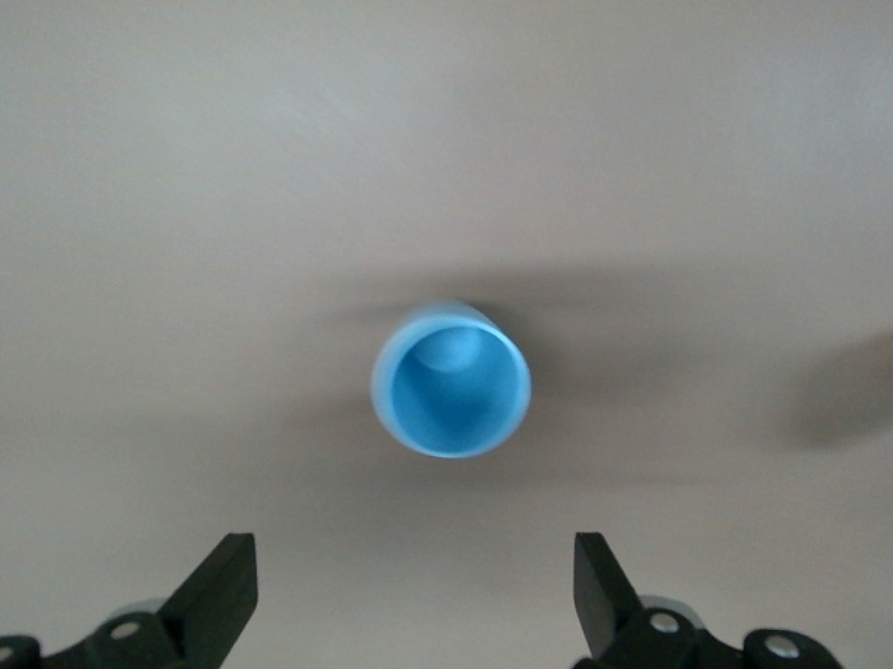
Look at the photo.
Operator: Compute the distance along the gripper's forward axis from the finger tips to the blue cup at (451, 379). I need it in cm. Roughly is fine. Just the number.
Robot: 23
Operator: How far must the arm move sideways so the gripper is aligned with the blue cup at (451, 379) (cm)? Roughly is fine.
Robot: right: 1
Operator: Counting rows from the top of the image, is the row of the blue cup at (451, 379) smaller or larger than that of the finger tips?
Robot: smaller
